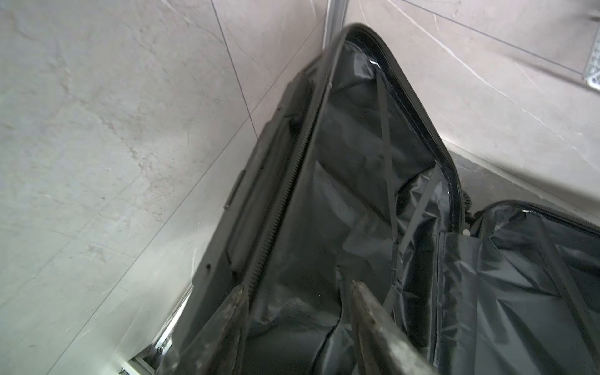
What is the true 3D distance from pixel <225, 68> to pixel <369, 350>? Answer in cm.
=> 28.3 centimetres
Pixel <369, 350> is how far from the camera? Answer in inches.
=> 2.5 inches
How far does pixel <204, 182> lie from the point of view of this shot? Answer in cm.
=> 33.0 centimetres
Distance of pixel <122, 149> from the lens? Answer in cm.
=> 19.3 centimetres
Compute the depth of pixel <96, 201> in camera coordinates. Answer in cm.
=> 19.6 centimetres
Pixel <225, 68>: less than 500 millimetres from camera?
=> yes
